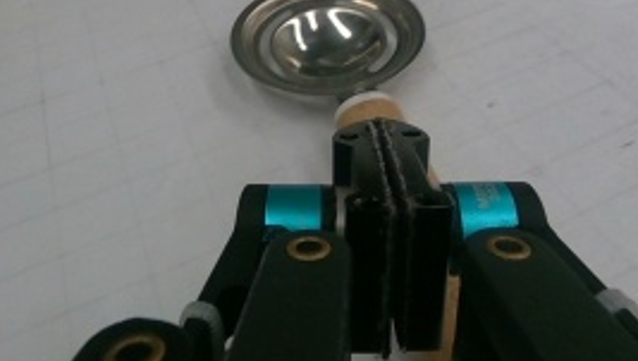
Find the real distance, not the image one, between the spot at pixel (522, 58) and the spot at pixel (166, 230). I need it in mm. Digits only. 143
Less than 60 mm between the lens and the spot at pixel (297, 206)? no
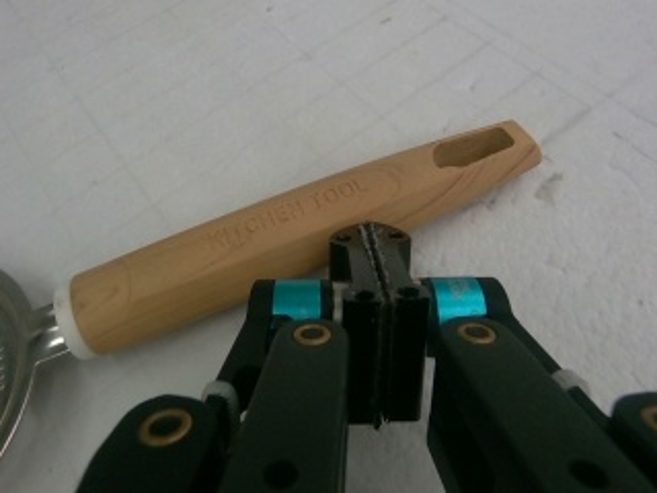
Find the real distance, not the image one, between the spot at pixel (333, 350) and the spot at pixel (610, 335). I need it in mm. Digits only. 74
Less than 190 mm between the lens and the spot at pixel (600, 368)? yes
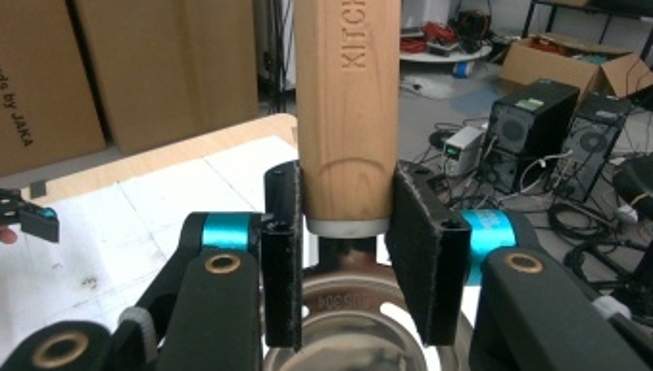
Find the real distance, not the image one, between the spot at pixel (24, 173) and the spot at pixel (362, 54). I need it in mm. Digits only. 2048
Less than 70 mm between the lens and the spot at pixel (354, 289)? no
